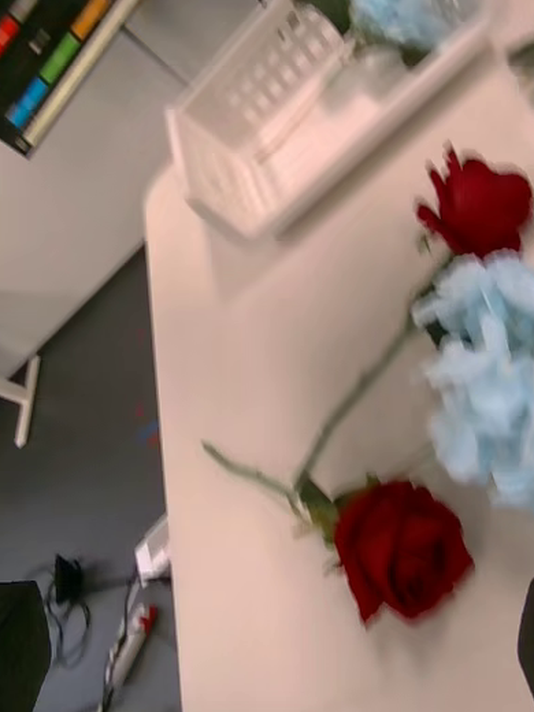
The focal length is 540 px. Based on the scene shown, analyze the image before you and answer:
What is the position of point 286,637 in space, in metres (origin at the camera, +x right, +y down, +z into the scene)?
(0.015, 0.212, 0.414)

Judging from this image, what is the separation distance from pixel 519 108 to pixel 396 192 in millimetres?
129

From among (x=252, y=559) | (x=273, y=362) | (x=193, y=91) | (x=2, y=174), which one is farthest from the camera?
(x=2, y=174)

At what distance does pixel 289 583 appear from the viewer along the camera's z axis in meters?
0.432

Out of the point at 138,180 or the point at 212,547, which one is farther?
the point at 138,180

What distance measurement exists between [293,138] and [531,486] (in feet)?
1.832

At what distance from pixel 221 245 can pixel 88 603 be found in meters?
1.624

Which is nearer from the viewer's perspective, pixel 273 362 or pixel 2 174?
pixel 273 362

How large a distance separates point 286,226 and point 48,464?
90.55 inches

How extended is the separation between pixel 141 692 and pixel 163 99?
87.00 inches

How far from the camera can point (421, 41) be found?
0.532 meters

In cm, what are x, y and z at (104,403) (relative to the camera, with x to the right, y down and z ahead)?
(-72.8, 21.0, 243.6)

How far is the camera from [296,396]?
0.512 m

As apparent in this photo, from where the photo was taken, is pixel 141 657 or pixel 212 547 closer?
pixel 212 547

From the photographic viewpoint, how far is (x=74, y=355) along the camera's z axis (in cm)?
290.0

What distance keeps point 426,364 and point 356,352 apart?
74 millimetres

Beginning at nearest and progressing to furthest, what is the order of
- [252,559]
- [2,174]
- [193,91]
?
[252,559]
[193,91]
[2,174]

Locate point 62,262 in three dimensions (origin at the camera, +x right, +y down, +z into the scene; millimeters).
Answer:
(-1086, -500, 2838)

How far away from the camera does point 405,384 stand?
432 mm

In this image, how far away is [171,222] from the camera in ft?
2.881

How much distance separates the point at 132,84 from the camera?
2228 mm

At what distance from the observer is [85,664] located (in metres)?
1.755

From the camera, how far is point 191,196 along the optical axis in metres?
0.582
